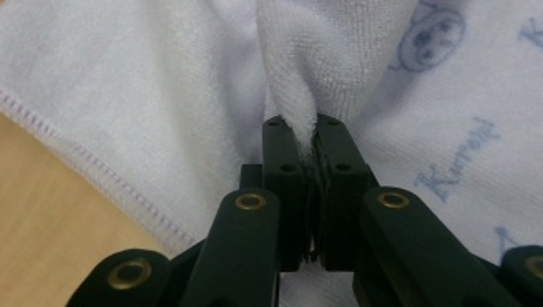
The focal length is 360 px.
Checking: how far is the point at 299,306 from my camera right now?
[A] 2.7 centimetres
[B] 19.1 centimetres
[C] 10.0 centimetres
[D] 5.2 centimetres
C
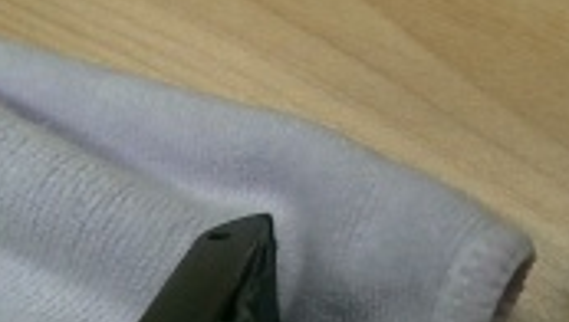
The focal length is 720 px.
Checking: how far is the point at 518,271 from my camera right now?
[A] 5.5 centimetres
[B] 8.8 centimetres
B
